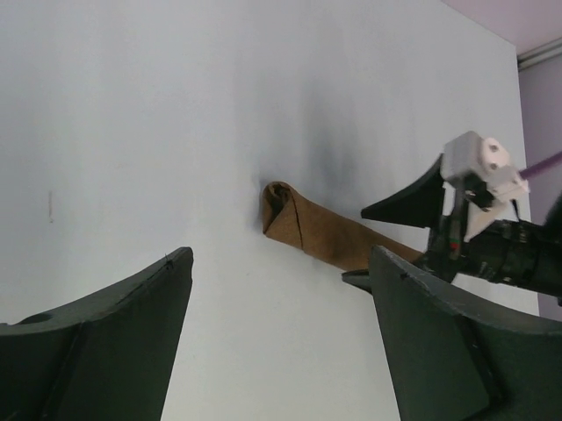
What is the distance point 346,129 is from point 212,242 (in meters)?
0.23

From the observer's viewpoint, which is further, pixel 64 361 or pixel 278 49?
pixel 278 49

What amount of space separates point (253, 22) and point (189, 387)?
377 mm

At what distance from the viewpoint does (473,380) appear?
0.225 feet

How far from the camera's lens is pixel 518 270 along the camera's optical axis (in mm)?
288

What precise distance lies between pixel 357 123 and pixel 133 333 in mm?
419

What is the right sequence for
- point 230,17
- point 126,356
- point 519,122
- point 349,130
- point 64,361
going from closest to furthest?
point 64,361, point 126,356, point 230,17, point 349,130, point 519,122

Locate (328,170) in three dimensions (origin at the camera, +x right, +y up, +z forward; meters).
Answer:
(0.059, 0.046, 0.424)

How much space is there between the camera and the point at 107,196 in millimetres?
289

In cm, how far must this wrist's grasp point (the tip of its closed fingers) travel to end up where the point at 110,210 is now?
19.9

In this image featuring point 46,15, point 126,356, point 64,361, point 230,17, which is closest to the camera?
point 64,361

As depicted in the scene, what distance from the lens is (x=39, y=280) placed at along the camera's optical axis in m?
0.26

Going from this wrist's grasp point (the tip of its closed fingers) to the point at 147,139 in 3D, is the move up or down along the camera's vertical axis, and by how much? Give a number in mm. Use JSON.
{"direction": "up", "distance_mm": 79}

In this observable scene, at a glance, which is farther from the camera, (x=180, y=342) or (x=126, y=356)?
(x=180, y=342)

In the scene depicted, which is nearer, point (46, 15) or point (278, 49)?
point (46, 15)

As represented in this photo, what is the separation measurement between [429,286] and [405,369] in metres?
0.03

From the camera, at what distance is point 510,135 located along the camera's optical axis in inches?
27.62

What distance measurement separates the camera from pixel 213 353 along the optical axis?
1.071ft

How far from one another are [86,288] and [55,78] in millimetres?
169

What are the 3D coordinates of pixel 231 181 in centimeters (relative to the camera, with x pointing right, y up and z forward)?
(-5.0, 2.7, 35.4)

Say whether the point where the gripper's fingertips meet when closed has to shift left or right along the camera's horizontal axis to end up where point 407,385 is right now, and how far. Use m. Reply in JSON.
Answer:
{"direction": "right", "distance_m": 0.041}

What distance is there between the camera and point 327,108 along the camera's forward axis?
0.43 meters

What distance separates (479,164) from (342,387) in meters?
0.30

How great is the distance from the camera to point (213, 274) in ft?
1.10

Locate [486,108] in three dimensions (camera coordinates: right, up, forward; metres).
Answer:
(0.391, 0.188, 0.651)

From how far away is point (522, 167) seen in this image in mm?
725

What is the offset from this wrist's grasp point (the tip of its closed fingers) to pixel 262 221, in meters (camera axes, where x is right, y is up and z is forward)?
(-0.018, 0.003, 0.220)
